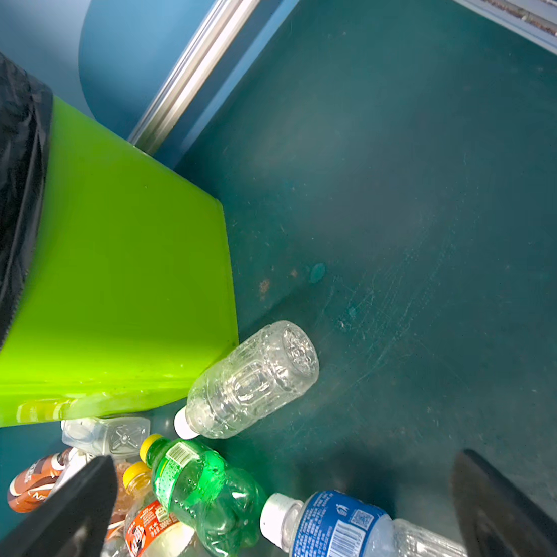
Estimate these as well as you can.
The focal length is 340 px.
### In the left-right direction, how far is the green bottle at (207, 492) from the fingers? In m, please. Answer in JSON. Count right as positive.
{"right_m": -0.056}

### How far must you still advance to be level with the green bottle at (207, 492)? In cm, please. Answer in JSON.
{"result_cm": 12.7}

